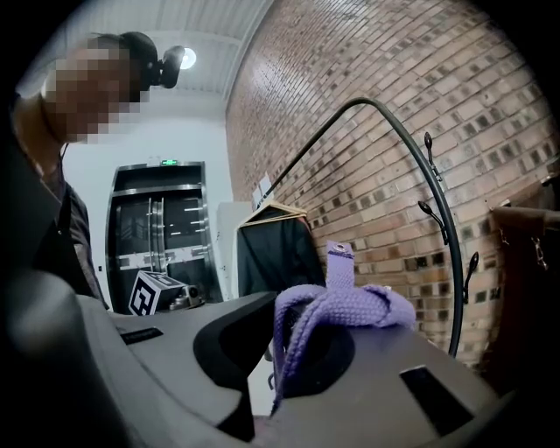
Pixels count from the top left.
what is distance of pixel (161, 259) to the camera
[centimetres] Its depth is about 176.6 centimeters.
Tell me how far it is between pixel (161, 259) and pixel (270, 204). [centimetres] roughly 227.6 centimeters
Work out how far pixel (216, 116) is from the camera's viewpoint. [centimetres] I'd say 284.5 centimeters.
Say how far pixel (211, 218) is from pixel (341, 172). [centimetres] Close to 226.7 centimeters.
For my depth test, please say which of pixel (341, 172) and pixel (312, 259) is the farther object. It's pixel (312, 259).
